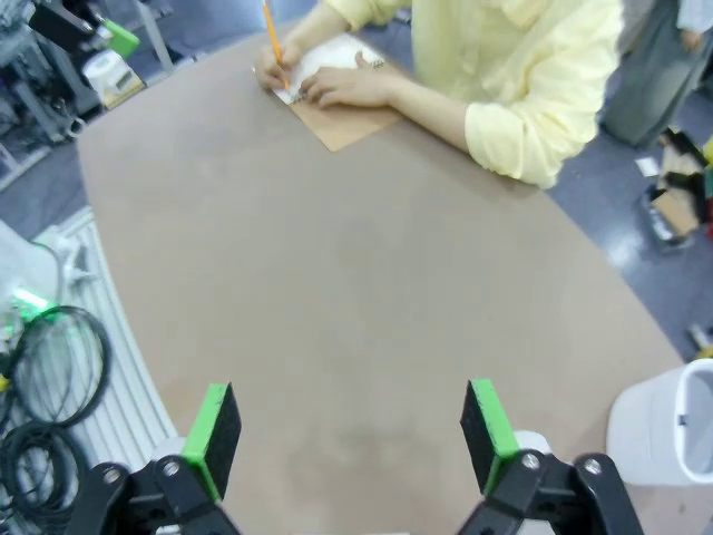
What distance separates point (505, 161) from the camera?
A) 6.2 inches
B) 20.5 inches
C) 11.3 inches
B)
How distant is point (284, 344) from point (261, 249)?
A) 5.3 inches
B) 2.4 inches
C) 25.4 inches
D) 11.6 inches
A)
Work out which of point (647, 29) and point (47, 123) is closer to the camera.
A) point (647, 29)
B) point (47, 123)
A)
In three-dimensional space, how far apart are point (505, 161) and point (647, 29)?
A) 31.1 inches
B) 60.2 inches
B)
